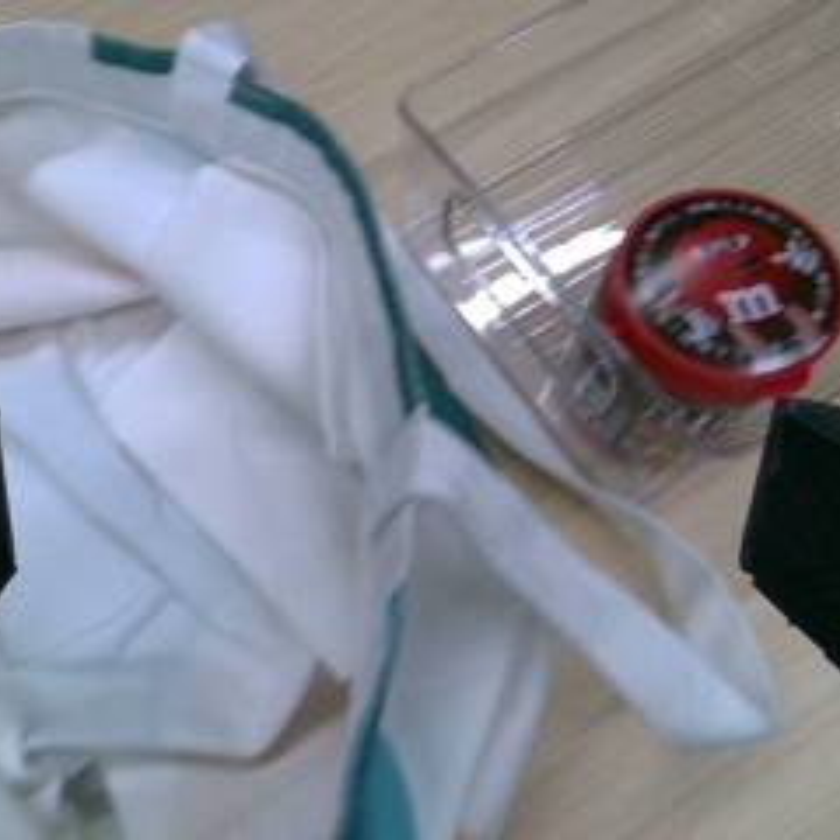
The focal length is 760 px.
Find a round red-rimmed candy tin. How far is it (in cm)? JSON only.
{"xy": [722, 302], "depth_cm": 21.0}
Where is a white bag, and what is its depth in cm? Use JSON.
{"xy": [68, 232], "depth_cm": 29.9}
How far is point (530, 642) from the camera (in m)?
0.205
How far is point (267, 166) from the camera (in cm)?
27.2
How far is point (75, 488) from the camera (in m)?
0.289
